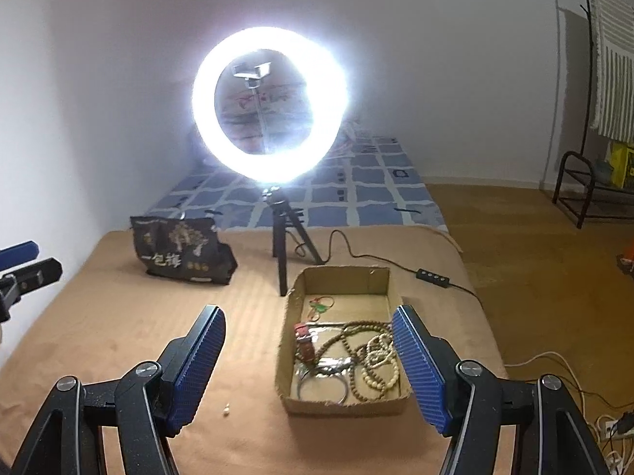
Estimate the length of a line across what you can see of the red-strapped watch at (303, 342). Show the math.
Physical size ≈ 6.0 cm
Edge pixels: (300, 322), (308, 363)
Size in pixels = √((308 - 300)² + (363 - 322)²) = 42 px
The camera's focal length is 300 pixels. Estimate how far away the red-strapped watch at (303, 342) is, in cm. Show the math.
Distance from the camera = focal length · physical size / size in pixels = 300 · 6.0 / 42 = 42.9 cm
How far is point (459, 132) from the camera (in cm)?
157.5
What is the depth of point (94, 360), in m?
0.417
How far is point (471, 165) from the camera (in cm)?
167.3
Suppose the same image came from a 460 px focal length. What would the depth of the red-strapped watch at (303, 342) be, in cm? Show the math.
Distance from the camera = focal length · physical size / size in pixels = 460 · 6.0 / 42 = 65.7 cm
